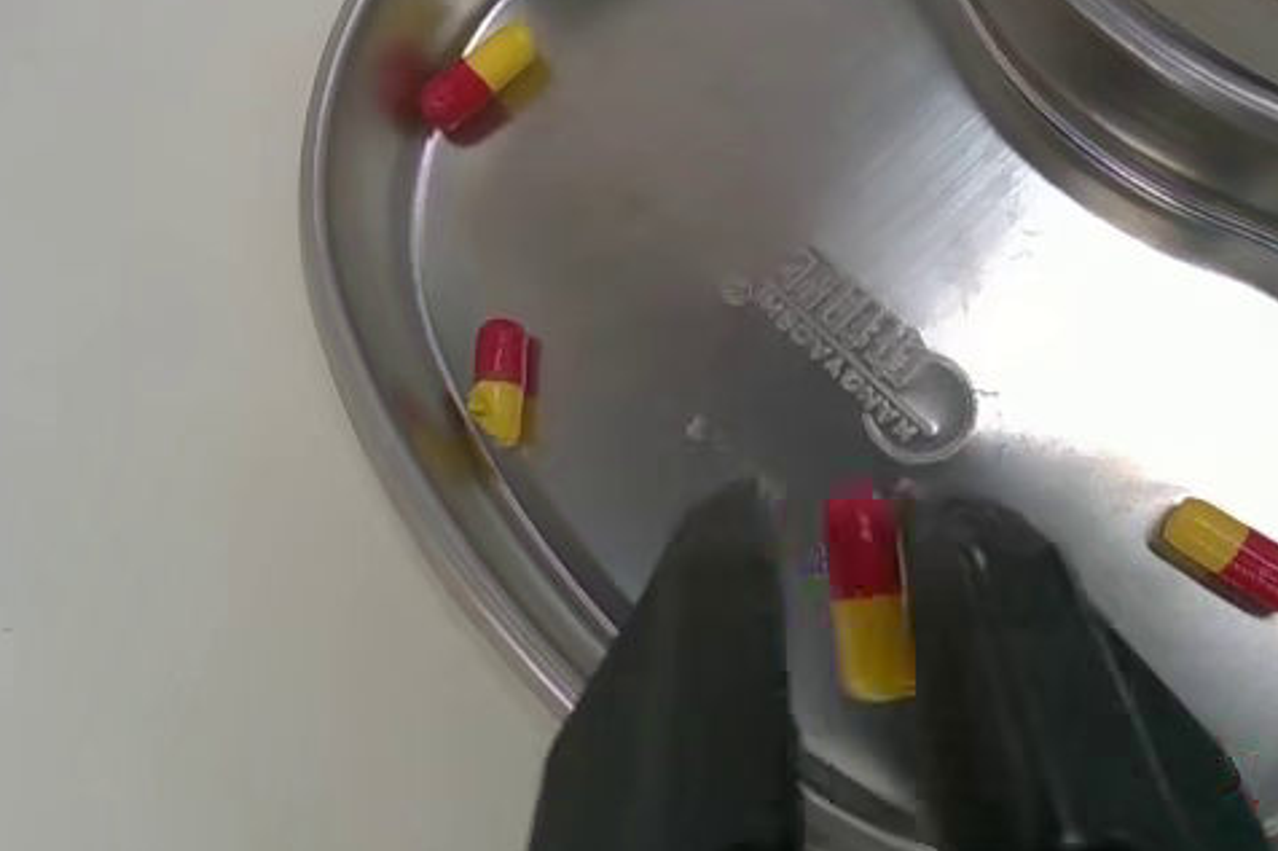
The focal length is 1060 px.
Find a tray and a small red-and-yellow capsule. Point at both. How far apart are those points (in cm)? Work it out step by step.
Tray: pixel (855, 197), depth ~ 16.1 cm
Small red-and-yellow capsule: pixel (465, 84), depth ~ 16.7 cm
Gap in the image plane ~ 6.4 cm
Depth gap = 16.7 - 16.1 = 0.6 cm
Straight-line distance = sqrt(gap in the image plane**2 + depth gap**2) = sqrt(6.4**2 + 0.6**2) = 6.4 cm
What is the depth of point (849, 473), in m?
0.151
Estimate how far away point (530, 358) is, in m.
0.158
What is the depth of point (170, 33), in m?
0.199
